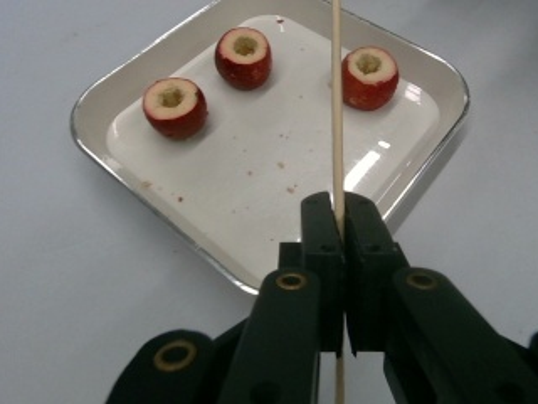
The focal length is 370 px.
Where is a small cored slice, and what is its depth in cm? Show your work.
Pixel: (174, 98)
Opposite edges: (143, 108), (205, 108)
Span in pixels = 205 - 143 = 62 px
Actual span ≈ 2.8 cm
Depth = focal length · actual span / span in pixels = 370 · 2.8 / 62 = 16.7 cm
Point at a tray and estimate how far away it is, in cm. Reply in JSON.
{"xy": [226, 182], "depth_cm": 17.0}
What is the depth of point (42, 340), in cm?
14.0
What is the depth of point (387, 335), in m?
0.071
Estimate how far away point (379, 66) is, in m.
0.183
